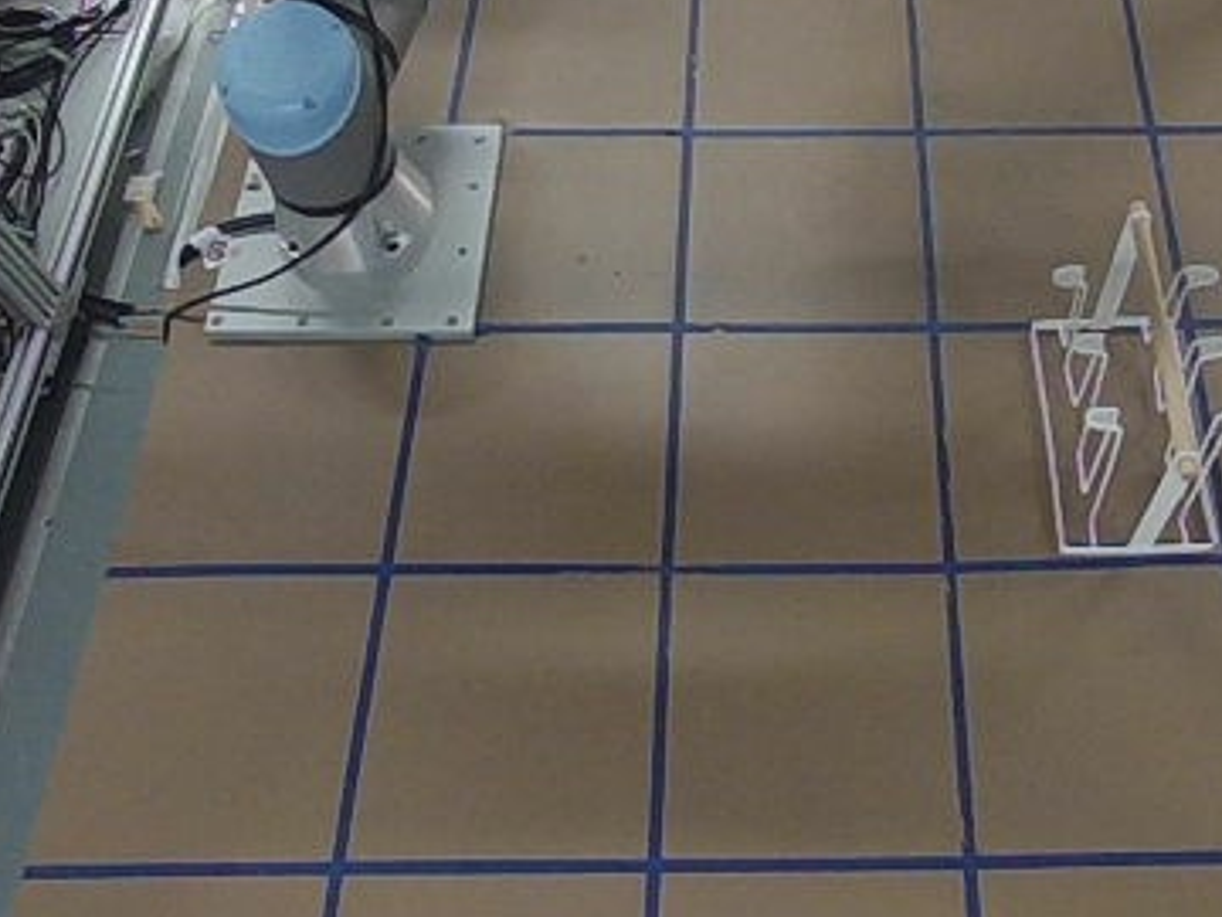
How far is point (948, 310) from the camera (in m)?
1.188
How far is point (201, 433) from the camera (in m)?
1.125
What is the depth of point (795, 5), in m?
1.390
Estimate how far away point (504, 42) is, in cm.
135.8
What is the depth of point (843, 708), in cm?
100.3
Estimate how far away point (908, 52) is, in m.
1.351
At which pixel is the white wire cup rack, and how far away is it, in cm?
(1128, 463), 110.5 cm
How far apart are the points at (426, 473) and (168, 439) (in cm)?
23.8
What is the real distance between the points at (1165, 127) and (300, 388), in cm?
89.8
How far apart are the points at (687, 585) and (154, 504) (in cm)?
47.6
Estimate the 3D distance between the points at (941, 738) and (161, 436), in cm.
74.1
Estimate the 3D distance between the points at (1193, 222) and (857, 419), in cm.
40.3
